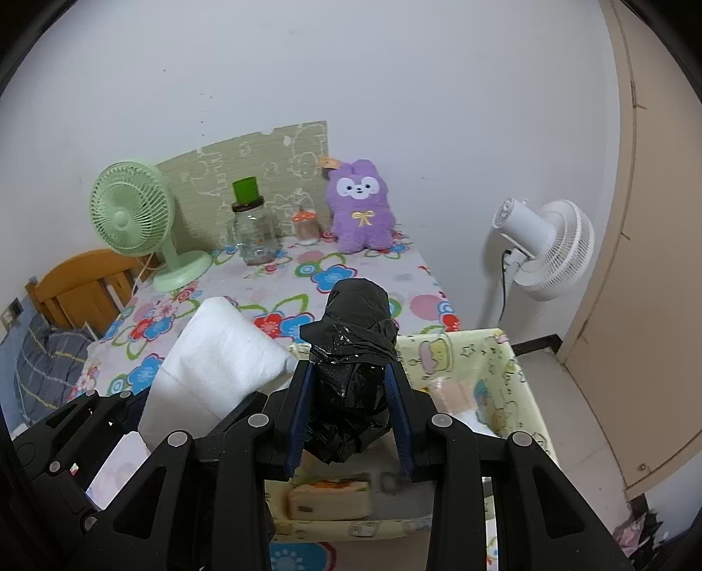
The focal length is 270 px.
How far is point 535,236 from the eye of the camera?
52.7 cm

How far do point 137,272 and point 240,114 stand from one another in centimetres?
55.0

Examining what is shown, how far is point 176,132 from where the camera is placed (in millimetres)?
473

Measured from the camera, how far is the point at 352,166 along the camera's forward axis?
571 mm

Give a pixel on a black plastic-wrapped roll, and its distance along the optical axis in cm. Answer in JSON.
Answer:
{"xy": [351, 352], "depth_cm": 11.8}

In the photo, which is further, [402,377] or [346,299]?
[346,299]

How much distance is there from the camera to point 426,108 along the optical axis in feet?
1.67

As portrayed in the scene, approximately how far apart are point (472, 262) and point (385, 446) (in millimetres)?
705

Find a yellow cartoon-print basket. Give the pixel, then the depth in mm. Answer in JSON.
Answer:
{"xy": [523, 382], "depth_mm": 169}

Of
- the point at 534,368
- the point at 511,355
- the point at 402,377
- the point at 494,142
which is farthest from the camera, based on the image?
the point at 534,368

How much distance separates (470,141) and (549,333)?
102.0cm

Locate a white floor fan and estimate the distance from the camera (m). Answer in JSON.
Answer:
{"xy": [544, 250], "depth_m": 0.532}

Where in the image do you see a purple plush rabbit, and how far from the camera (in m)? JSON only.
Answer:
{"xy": [360, 209], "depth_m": 0.532}

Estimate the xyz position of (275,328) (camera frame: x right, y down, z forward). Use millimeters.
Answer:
(-111, 41, 396)

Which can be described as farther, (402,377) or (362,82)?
(362,82)

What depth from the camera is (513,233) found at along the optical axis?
550 mm

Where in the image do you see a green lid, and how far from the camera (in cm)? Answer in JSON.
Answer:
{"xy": [246, 191], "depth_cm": 48.3}

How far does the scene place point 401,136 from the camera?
0.55 metres

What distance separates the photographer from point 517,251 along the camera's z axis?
1.919ft

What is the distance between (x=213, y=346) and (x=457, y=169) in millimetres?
702

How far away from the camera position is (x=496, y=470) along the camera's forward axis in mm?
62

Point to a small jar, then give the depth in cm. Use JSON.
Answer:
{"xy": [306, 225], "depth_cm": 58.6}

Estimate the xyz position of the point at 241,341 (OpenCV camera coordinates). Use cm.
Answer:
(-5.4, 2.0, 12.8)
